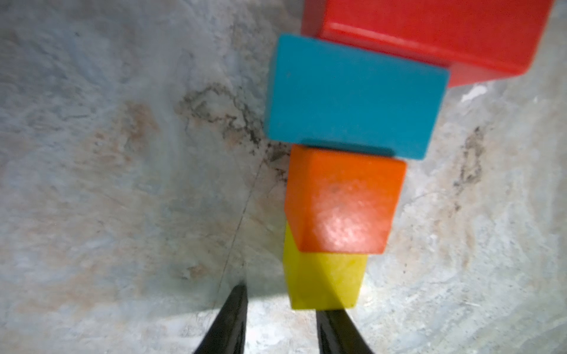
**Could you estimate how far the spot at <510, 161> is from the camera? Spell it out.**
nine centimetres

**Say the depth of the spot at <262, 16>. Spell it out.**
seven centimetres

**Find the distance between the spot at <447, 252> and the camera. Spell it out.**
eleven centimetres

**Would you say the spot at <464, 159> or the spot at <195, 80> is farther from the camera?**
the spot at <464, 159>

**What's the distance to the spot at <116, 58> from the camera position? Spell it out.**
seven centimetres

